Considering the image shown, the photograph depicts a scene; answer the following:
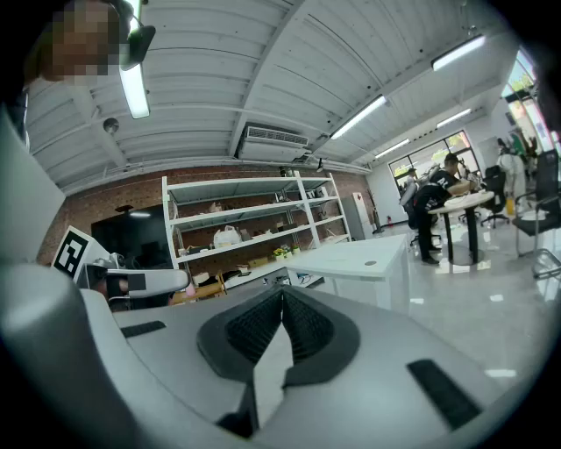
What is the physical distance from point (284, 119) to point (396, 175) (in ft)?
17.383

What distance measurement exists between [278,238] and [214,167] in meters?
1.826

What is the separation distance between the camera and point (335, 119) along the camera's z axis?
87.20 inches

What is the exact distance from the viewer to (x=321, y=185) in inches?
123.88

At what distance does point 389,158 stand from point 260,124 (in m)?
5.368

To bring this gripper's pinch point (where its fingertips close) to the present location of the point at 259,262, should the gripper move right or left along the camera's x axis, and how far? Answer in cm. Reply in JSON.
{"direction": "left", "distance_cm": 36.3}

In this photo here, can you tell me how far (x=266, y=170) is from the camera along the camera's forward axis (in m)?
2.774

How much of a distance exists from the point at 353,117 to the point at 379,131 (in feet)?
6.218

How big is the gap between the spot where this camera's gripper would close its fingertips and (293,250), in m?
2.218

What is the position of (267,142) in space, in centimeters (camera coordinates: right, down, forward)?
(-27.7, -145.5, 222.4)

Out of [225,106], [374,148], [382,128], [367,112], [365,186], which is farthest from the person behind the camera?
[365,186]

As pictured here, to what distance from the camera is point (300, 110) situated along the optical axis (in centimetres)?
188.4

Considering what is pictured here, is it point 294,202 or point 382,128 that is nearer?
point 294,202

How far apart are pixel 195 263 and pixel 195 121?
85.65 inches

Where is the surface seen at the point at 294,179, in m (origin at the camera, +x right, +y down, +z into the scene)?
(0.211, -0.729, 2.230)

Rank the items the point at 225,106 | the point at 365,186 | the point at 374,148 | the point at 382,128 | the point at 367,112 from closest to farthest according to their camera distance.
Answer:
the point at 225,106, the point at 367,112, the point at 382,128, the point at 374,148, the point at 365,186

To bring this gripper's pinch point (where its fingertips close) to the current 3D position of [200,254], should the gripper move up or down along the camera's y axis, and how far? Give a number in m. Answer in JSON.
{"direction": "down", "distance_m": 0.321}

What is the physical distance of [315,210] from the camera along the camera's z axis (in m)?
3.176

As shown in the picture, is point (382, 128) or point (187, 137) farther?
point (382, 128)

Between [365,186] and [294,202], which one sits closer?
[294,202]

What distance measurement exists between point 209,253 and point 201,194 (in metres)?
0.936

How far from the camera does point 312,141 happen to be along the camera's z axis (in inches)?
114.18

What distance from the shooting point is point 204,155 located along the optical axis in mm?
2275

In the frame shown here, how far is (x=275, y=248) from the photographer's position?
2464 mm

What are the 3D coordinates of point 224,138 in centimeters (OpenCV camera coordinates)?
(-105.3, -151.3, 206.2)

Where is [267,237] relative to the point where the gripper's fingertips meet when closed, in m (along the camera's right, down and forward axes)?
(-0.195, 0.161, 1.655)

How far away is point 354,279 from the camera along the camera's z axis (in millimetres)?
564
